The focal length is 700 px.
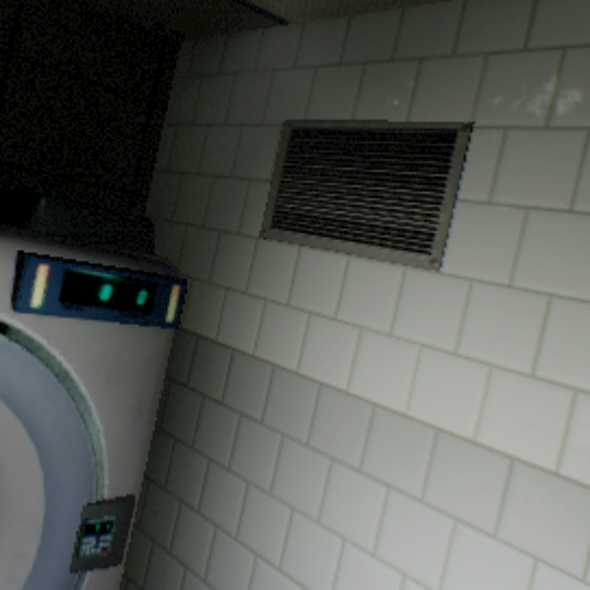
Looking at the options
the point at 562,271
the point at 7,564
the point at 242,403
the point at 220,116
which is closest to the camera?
the point at 562,271

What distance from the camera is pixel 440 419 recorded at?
7.98ft

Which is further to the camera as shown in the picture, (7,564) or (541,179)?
(7,564)

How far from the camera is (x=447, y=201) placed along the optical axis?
8.15ft

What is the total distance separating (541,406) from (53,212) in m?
1.72

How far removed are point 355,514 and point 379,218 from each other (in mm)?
1065

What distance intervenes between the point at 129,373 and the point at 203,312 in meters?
0.68

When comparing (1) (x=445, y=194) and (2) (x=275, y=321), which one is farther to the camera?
(2) (x=275, y=321)

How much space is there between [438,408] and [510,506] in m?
0.35

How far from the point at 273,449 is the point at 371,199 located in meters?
1.07

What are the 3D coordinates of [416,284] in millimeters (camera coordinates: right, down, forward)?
(395, -46, 2540)

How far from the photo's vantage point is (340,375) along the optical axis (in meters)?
2.71

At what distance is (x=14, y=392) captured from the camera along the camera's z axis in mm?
2262

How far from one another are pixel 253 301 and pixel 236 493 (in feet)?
2.66

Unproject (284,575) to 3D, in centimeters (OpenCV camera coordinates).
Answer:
(-7, 107, 278)

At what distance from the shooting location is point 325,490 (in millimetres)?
2699

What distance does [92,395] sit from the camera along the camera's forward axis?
98.4 inches

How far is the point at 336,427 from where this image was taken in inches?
106

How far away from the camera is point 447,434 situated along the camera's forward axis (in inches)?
95.0

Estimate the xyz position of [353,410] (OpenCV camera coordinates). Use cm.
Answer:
(19, 41, 265)

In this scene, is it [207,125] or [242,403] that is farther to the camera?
[207,125]

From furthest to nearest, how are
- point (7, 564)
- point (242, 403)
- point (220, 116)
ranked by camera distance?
point (220, 116) > point (242, 403) > point (7, 564)

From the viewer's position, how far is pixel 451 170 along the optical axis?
8.16ft
